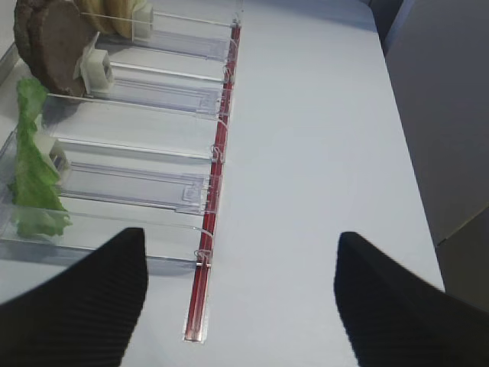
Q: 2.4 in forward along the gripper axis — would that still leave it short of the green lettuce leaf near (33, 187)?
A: Yes
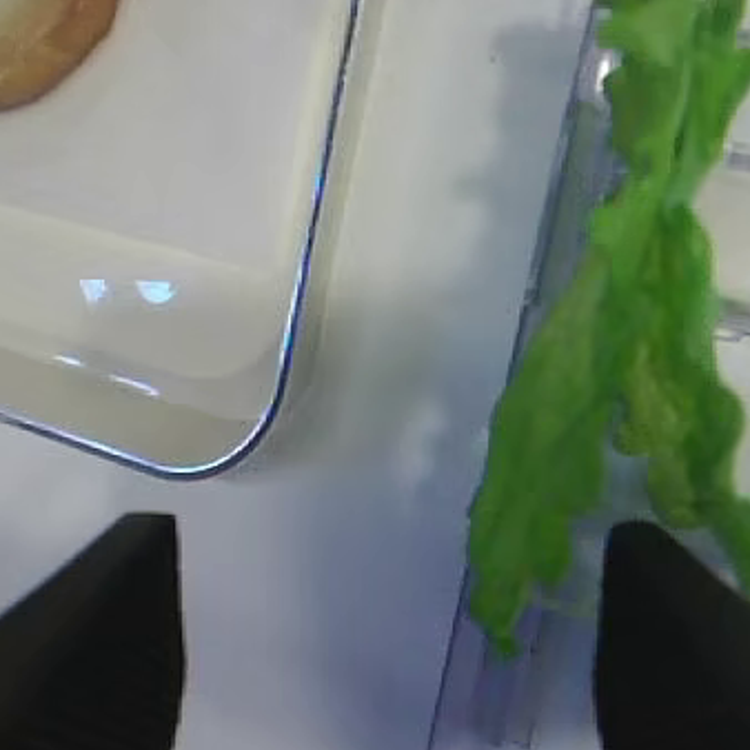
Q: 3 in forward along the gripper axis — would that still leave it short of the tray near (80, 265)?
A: Yes
